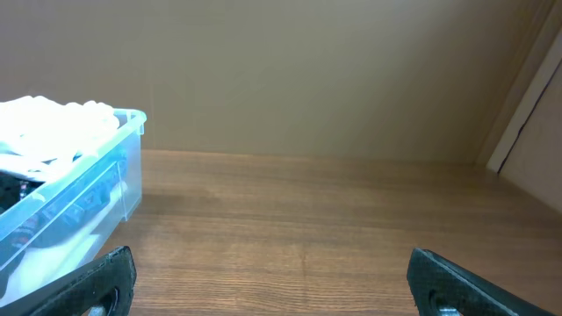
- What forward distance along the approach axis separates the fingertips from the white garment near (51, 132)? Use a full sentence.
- Counting only the direction the gripper points, the white garment near (51, 132) is ahead of the jaw tips by 23.0 cm.
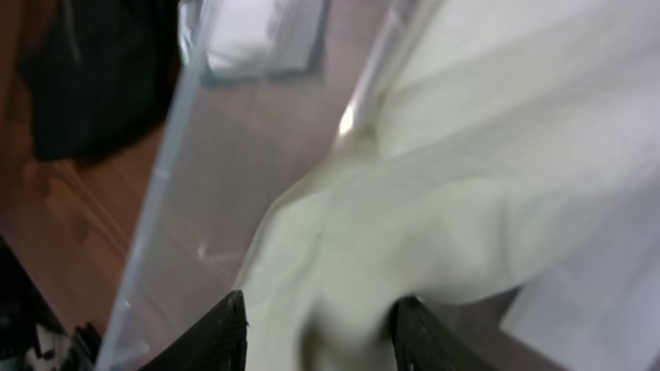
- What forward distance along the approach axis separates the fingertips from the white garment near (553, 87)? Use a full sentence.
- Counting only the direction the gripper points, the white garment near (553, 87) is ahead of the jaw tips by 11.3 cm.
